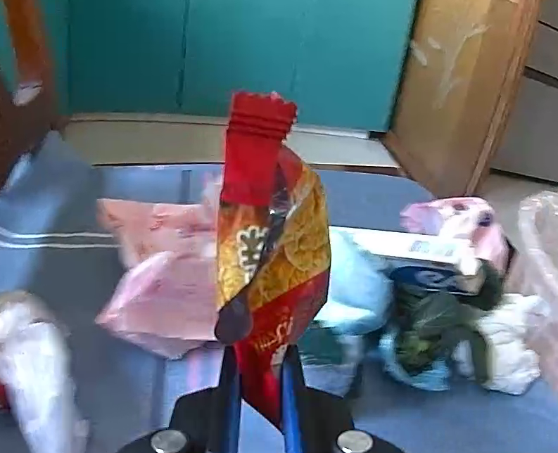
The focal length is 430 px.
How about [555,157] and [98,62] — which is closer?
[98,62]

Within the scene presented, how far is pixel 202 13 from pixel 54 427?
149.3 centimetres

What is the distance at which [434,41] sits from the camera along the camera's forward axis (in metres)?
1.388

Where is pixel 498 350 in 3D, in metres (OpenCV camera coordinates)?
(0.136, 0.074, 0.234)

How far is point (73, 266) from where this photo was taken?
0.301 m

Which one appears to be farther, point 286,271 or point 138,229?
point 138,229

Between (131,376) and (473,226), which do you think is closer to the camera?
(131,376)

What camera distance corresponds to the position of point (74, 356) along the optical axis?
0.771 ft

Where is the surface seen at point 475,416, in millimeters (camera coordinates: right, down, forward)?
(125, 117, 232)

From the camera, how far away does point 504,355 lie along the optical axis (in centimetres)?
23.4

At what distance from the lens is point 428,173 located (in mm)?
1463

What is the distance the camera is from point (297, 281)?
113mm

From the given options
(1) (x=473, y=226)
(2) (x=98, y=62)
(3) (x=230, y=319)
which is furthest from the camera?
(2) (x=98, y=62)

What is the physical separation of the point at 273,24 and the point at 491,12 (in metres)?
0.758

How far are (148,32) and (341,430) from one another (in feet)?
5.157

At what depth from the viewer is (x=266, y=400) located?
112 mm

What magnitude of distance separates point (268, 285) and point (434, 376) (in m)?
0.180

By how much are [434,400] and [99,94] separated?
5.188 feet

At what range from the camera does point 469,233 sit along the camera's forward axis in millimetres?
301

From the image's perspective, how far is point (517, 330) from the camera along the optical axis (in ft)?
0.791

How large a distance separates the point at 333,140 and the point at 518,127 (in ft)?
2.683

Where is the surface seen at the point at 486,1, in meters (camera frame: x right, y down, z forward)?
(0.636, -0.693, 1.081)

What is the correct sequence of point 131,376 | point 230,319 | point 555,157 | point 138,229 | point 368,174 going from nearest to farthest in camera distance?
point 230,319 → point 131,376 → point 138,229 → point 368,174 → point 555,157
